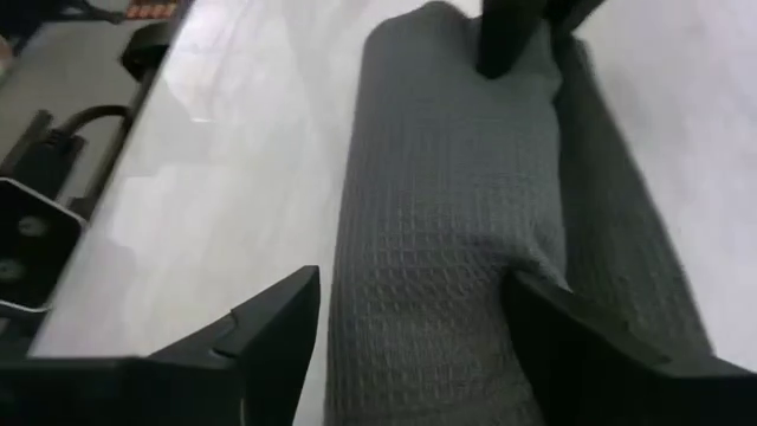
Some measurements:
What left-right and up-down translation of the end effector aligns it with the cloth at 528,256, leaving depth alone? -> right 3.0 centimetres, then up 0.9 centimetres
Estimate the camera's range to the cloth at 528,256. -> approx. 10.3 centimetres
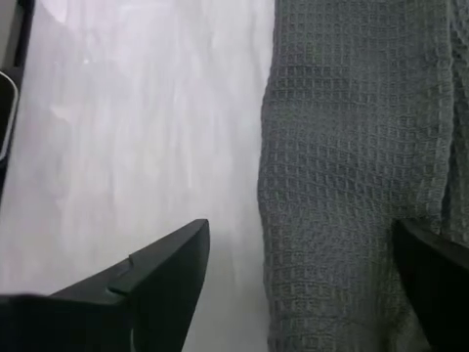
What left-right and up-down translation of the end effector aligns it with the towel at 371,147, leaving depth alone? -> right 2.4 centimetres, then up 2.7 centimetres
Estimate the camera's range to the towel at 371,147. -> approx. 11.1 centimetres
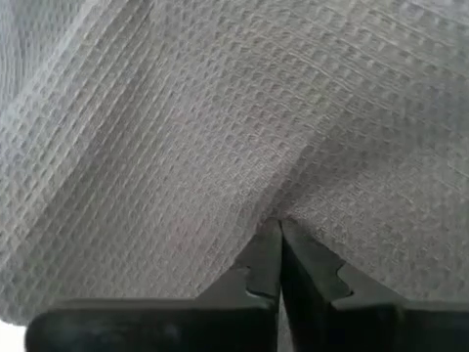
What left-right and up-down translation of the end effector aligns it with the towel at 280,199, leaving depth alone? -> left 0.1 centimetres, then up 1.2 centimetres
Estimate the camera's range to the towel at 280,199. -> approx. 10.6 centimetres
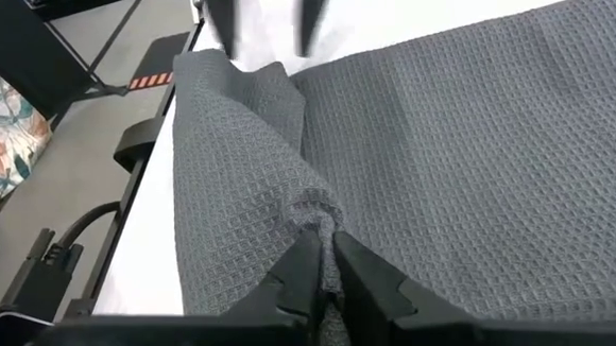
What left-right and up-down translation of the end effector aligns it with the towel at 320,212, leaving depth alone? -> left 0.2 centimetres, then up 0.7 centimetres
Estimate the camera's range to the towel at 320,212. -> approx. 11.3 centimetres
